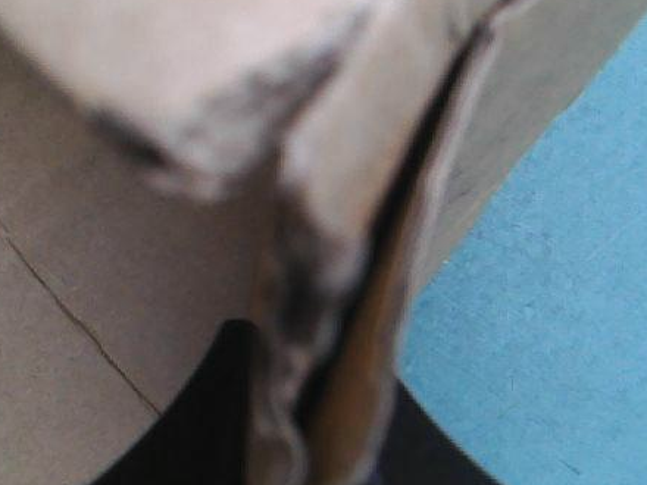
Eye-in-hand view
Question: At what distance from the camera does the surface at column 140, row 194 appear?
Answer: 251 mm

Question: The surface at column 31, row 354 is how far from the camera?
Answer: 239 mm

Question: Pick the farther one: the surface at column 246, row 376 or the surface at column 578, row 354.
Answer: the surface at column 578, row 354

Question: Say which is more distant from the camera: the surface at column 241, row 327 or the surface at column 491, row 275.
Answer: the surface at column 491, row 275

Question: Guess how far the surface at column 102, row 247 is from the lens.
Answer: 247 mm

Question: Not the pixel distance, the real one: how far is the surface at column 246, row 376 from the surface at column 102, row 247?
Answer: 163 mm

